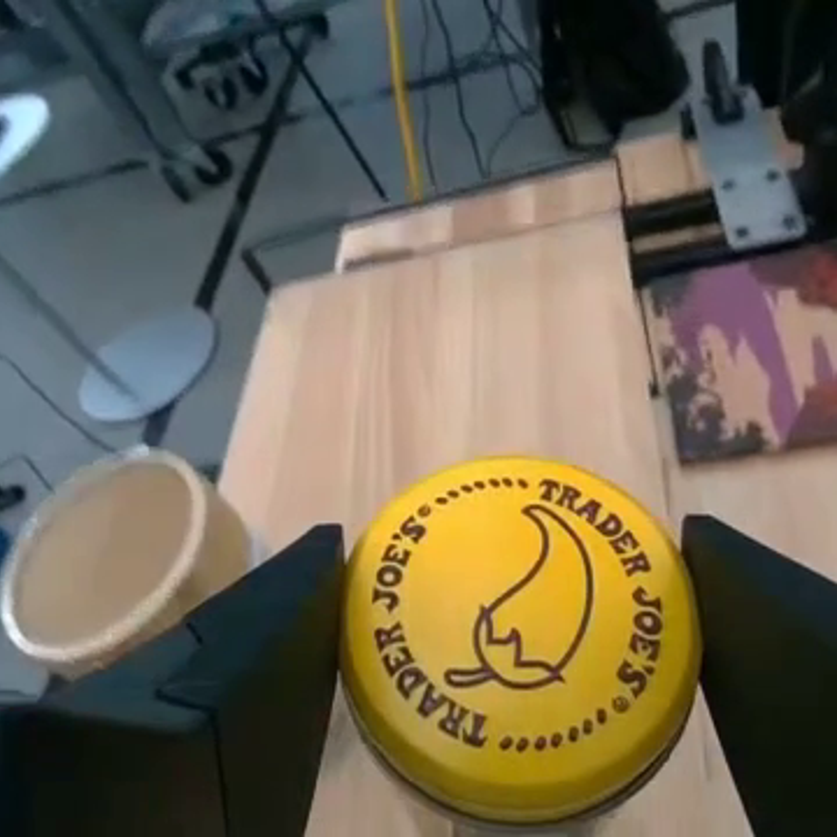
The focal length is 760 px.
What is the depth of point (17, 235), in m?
2.703
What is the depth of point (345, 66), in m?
2.709
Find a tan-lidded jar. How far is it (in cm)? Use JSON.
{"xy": [133, 545], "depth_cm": 18.6}
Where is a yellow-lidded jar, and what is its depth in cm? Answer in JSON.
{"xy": [521, 626], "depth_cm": 9.4}
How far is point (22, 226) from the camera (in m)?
2.744
